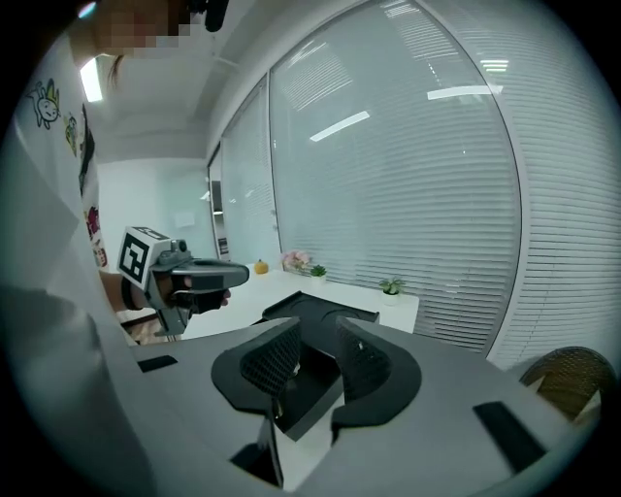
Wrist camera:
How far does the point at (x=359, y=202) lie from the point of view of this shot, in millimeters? Somewhere near 533 millimeters.
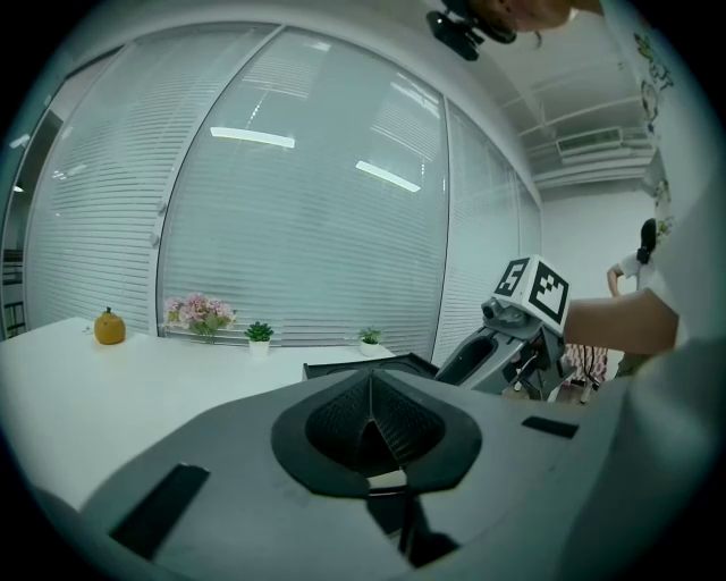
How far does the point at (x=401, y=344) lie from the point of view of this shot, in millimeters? Somewhere near 692 millimeters.
